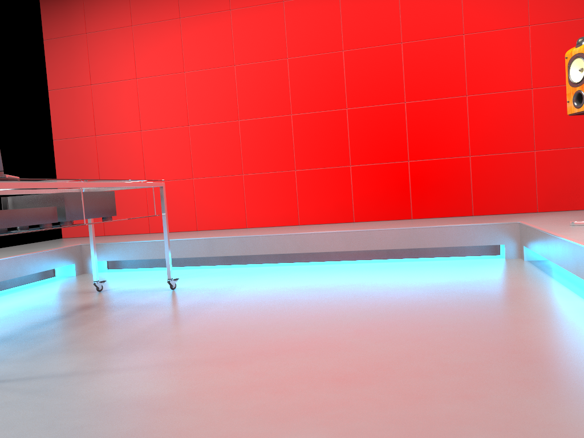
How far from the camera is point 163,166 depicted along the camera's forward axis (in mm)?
4868

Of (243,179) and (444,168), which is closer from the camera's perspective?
(444,168)

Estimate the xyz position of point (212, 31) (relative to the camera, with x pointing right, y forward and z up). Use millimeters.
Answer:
(-733, 4658, 1731)

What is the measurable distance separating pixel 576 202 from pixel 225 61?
3234 millimetres

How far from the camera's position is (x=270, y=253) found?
12.6 feet

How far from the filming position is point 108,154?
16.4 ft

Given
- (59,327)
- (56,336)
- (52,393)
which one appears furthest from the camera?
(59,327)

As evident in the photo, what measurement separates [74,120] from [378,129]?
3.00m

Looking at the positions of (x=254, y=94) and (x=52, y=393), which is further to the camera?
(x=254, y=94)

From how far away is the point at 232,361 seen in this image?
1729mm

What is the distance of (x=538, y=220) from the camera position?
343 cm

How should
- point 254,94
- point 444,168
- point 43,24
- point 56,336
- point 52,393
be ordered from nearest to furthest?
point 52,393 → point 56,336 → point 444,168 → point 254,94 → point 43,24

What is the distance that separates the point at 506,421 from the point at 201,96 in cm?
414

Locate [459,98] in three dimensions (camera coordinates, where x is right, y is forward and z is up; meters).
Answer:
(1.40, 4.20, 1.00)

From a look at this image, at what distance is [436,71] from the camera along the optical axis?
423cm

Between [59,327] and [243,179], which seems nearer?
[59,327]

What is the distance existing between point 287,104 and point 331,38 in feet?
2.21

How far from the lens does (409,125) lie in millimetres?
4311

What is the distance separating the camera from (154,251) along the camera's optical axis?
406 centimetres

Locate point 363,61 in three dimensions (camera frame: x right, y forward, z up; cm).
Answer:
(61, 436, 136)

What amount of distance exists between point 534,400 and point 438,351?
0.43m

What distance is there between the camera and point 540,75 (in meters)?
4.05

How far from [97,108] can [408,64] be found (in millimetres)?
2991
